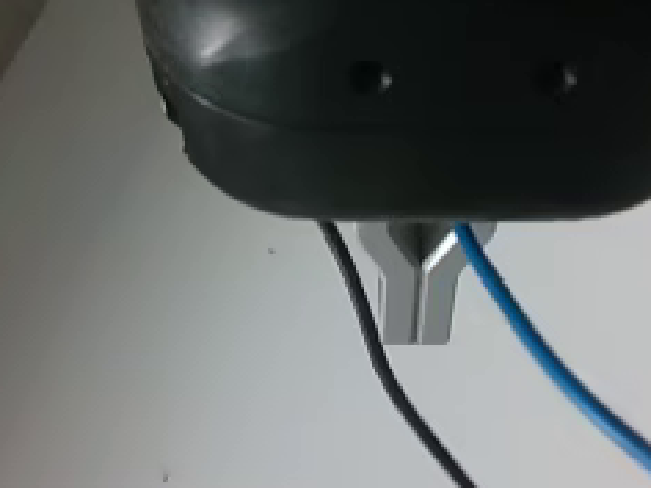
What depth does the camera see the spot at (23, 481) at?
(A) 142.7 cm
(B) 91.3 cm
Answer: (A)
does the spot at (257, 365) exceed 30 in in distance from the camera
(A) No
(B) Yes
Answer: (B)
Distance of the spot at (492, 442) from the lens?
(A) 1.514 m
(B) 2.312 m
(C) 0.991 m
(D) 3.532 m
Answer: (C)
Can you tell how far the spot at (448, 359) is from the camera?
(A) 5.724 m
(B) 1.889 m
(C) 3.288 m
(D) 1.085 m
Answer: (D)
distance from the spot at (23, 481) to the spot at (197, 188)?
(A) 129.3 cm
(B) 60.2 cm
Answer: (B)
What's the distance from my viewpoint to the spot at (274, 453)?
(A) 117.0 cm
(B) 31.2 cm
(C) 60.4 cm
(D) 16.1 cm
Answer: (A)
